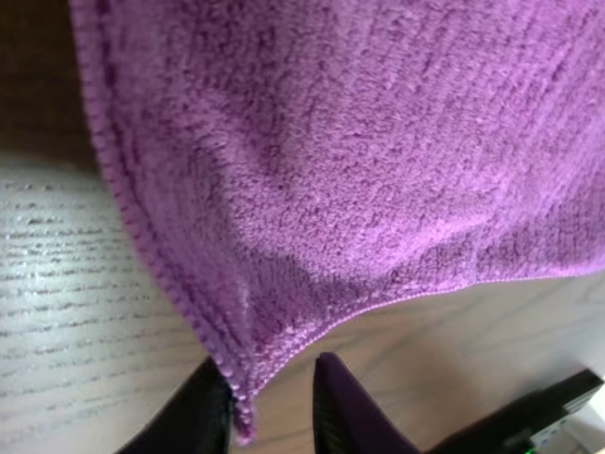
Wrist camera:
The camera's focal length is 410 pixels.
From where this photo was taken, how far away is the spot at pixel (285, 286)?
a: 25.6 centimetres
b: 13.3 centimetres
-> b
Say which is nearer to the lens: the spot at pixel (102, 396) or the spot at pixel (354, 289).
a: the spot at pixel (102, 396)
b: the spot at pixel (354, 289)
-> a
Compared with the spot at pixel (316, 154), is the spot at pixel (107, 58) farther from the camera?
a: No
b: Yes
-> a
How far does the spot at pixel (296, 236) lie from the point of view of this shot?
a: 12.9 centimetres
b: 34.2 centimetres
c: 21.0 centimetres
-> a
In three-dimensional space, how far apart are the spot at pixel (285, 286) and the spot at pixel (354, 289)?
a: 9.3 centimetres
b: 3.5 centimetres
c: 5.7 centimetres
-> b
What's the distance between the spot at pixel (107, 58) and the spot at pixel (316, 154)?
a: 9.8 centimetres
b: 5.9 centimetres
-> b
